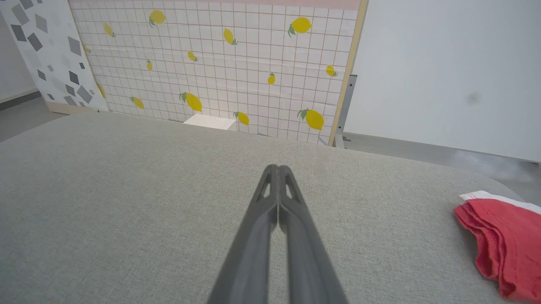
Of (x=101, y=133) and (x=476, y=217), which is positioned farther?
(x=101, y=133)

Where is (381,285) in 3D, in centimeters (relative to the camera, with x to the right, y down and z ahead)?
(11.1, 13.7, 21.1)

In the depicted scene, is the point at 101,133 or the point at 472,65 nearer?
the point at 101,133

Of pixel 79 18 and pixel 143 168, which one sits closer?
pixel 143 168

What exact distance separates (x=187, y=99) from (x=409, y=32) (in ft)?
3.317

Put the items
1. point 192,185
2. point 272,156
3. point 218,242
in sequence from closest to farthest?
point 218,242 < point 192,185 < point 272,156

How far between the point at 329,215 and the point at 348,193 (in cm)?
6.0

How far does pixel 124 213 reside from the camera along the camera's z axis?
0.880 ft

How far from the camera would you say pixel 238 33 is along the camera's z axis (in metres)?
0.810

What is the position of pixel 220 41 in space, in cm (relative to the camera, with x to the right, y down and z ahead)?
(-20.7, -44.7, 84.1)

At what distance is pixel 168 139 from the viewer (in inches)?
16.77

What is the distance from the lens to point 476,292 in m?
0.207

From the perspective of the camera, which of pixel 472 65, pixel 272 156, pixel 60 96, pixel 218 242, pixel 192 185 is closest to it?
pixel 218 242

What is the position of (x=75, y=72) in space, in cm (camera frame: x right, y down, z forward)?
(-108.4, -43.6, 110.6)

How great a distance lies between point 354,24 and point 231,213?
0.755 m

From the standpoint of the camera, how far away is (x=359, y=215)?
286 millimetres

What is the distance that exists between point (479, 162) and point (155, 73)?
1.672m

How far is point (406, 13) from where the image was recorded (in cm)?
80.0

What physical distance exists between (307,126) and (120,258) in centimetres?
83.2

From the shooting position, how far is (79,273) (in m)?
0.207

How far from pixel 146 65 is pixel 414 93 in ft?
4.092

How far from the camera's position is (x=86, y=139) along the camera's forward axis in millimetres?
414

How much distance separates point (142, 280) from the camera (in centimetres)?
20.6
